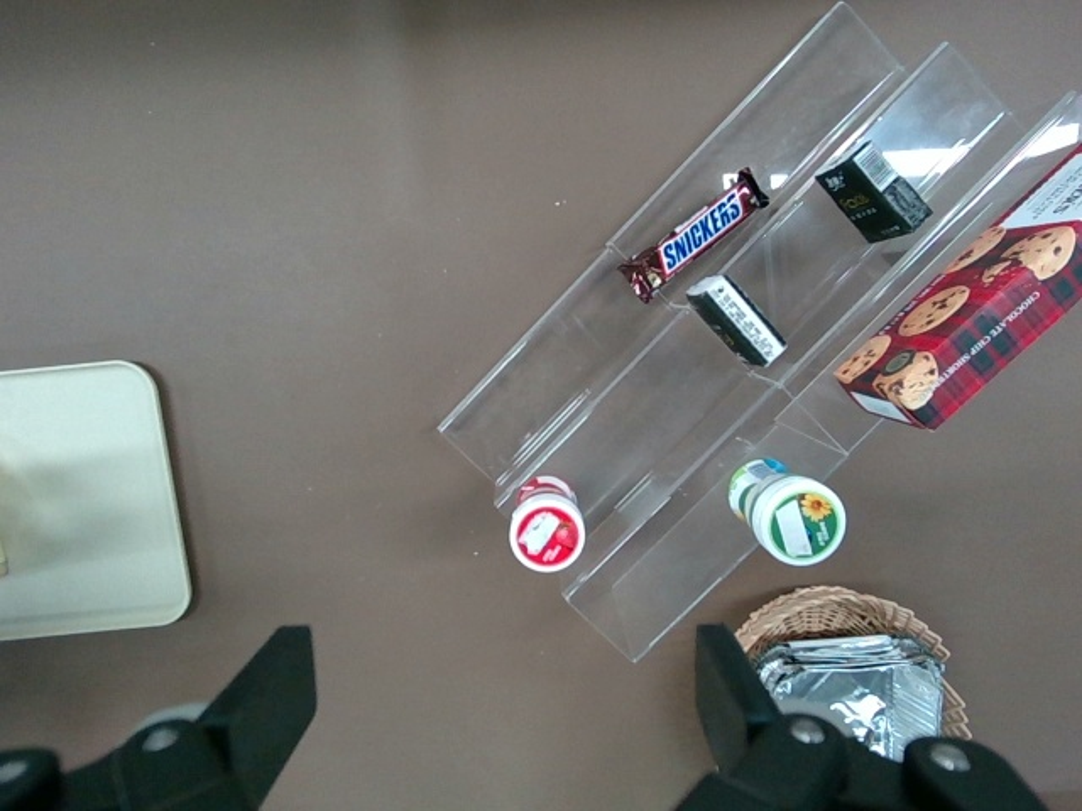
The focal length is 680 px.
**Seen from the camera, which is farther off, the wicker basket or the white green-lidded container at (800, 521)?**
The wicker basket is the farther one.

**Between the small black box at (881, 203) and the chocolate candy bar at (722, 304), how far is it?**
It's about 12.9 centimeters.

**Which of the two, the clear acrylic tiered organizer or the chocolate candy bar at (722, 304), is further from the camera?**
The clear acrylic tiered organizer is the farther one.

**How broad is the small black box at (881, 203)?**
Close to 4.3 centimeters.

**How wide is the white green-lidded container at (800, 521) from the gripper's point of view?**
I'd put it at 4.7 centimeters.

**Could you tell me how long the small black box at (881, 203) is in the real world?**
It comes to about 7.1 centimeters.

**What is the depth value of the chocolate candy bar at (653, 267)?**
About 51.8 centimeters from the camera.

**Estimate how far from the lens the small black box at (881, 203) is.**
That's 45.5 centimeters.

